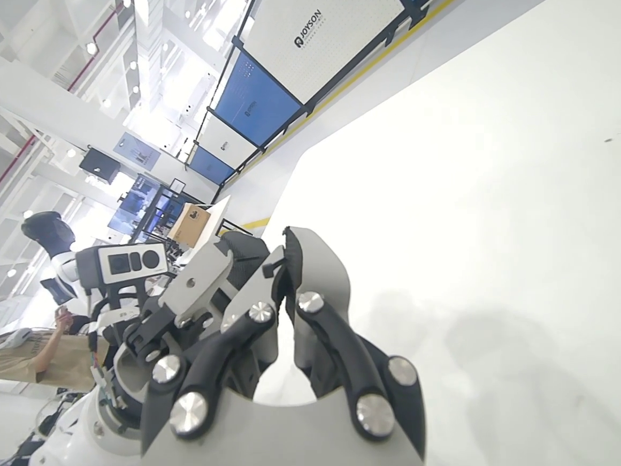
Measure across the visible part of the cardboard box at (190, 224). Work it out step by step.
Real size ≈ 29.6 cm
Endpoints: (179, 244), (200, 207)
Apparent size = sqrt((200 - 179)^2 + (244 - 207)^2) = 43 px
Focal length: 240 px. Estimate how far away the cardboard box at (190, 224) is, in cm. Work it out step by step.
Depth = focal length * real size / apparent size = 240 * 29.6 / 43 = 165.2 cm
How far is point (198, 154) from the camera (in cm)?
465.1
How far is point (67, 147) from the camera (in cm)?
473.5
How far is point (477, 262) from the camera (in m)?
0.206
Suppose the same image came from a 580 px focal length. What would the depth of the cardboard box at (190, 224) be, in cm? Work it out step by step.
Depth = focal length * real size / apparent size = 580 * 29.6 / 43 = 399.3 cm
